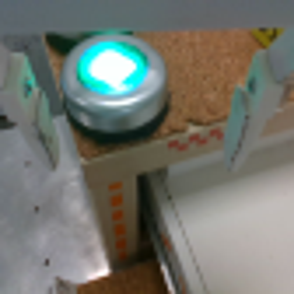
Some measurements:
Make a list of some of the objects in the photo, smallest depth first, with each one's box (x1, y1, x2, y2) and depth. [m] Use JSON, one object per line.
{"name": "silver round push light", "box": [60, 35, 168, 133], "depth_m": 0.223}
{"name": "yellow black object", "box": [252, 28, 284, 46], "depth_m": 0.289}

